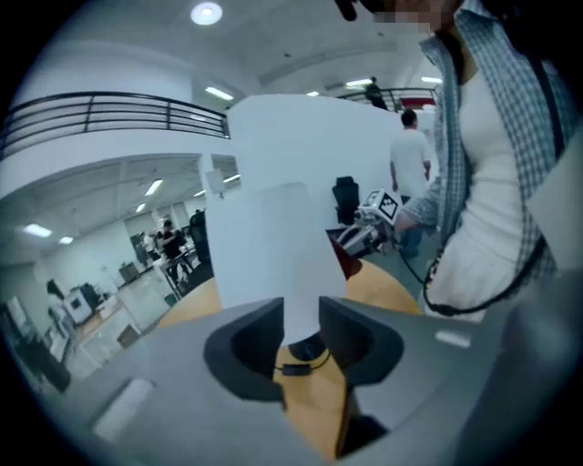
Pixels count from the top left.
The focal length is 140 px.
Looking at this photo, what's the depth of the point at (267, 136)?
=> around 7.6 ft
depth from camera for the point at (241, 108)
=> around 7.5 ft
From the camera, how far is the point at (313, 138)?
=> around 6.9 ft
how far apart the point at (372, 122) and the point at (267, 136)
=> around 6.3 ft
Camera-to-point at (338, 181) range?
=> around 7.2 ft
